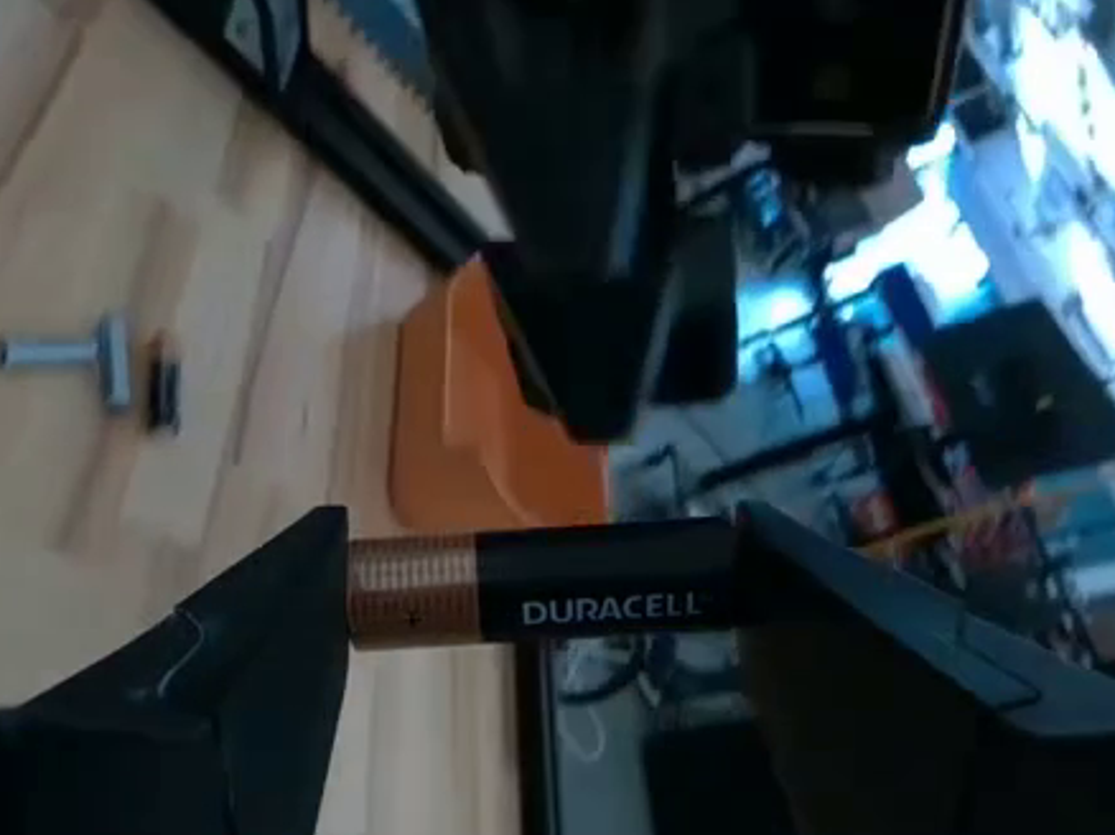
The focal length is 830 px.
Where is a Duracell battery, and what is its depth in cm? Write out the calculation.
Pixel: (543, 584)
Edges: (538, 531), (544, 638)
Span in the image = √((544 − 538)² + (638 − 531)²) = 107 px
Actual span ≈ 1.2 cm
Distance = focal length × actual span / span in the image = 830 × 1.2 / 107 = 9.3 cm
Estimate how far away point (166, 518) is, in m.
0.356
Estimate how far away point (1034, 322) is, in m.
2.623
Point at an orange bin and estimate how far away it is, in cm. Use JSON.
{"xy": [505, 436], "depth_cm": 62.6}
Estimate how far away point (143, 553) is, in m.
0.340
